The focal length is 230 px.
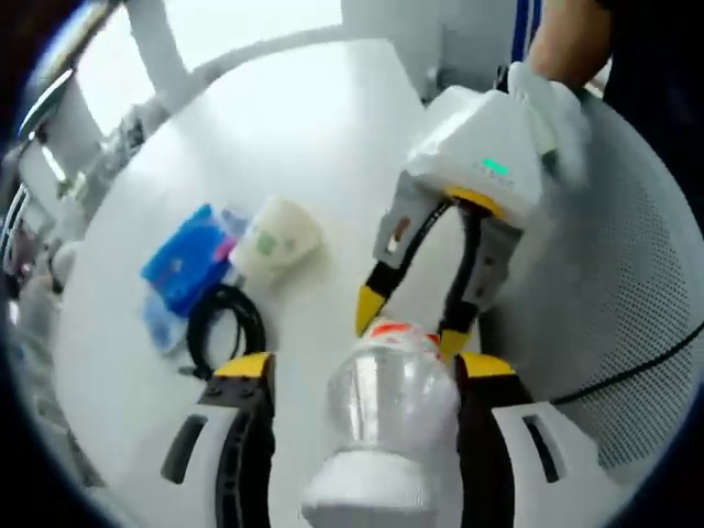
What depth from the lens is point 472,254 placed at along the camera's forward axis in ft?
0.48

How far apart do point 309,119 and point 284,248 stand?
0.36 m

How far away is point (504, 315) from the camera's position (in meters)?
0.21

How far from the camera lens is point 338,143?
367 mm

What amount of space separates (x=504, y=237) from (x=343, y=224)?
0.19 m

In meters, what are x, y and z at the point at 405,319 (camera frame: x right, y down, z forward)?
(0.042, 0.057, 0.216)

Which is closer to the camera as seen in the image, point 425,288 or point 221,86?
point 425,288

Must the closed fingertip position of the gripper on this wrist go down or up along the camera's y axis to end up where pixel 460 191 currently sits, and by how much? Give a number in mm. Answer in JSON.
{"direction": "up", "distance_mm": 78}

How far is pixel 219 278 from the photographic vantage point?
0.792 ft

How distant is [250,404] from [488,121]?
134mm

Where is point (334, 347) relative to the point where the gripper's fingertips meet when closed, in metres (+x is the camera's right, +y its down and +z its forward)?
(-0.022, 0.031, 0.083)

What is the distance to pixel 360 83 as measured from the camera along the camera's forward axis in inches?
20.69

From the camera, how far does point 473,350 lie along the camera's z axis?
193mm

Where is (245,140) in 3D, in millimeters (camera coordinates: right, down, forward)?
(-252, -260, 417)

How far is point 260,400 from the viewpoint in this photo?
0.06 m

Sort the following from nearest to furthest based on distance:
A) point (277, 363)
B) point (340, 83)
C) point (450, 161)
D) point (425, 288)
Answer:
1. point (450, 161)
2. point (277, 363)
3. point (425, 288)
4. point (340, 83)

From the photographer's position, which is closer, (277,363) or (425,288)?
(277,363)

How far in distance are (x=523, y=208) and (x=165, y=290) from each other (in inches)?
13.33

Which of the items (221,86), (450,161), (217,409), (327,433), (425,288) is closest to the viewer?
(217,409)

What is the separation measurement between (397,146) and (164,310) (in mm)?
418

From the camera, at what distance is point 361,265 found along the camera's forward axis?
24.9 centimetres

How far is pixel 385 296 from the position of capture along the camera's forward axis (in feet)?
0.55

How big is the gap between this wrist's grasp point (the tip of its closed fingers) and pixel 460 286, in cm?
8.3

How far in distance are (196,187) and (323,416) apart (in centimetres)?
43.9

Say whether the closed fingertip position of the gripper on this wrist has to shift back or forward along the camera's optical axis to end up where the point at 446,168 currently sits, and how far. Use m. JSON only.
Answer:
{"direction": "back", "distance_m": 0.045}

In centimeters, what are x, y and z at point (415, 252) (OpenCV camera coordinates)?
(3.8, -0.5, 16.2)

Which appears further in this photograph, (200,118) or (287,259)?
(200,118)
